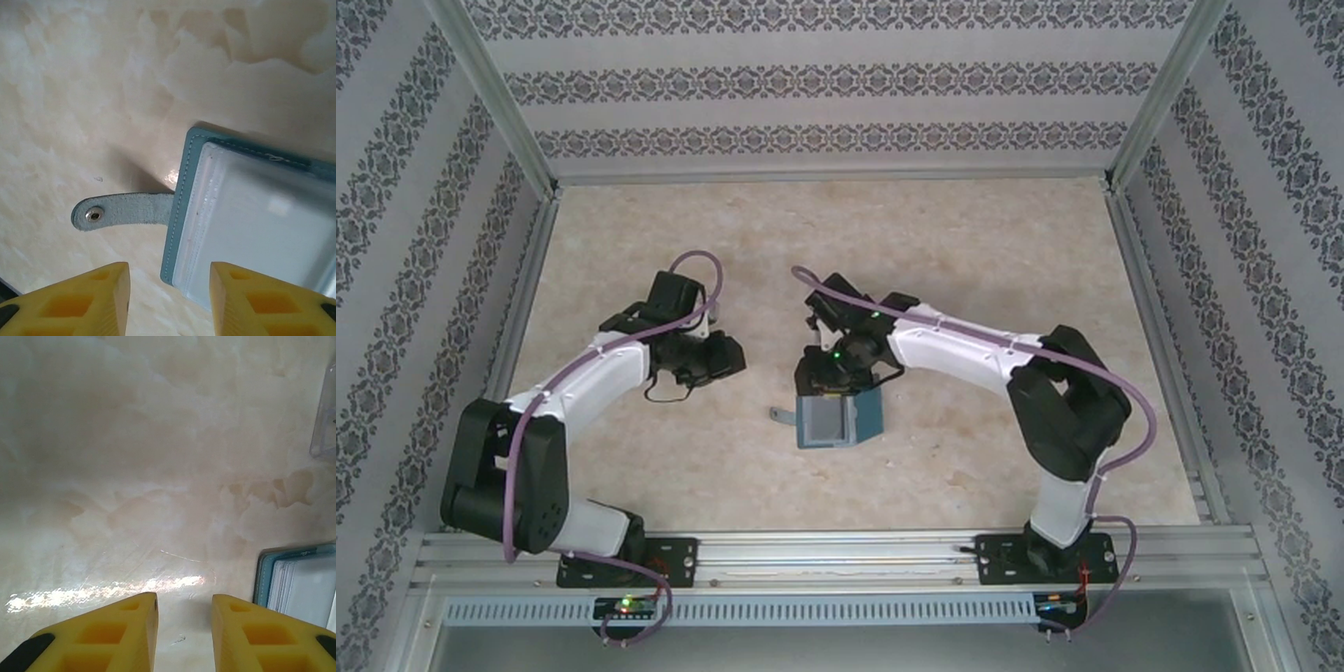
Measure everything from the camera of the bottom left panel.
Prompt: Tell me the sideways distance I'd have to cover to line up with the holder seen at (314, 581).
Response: right: 10.0 centimetres

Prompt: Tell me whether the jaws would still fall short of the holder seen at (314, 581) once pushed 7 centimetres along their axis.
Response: yep

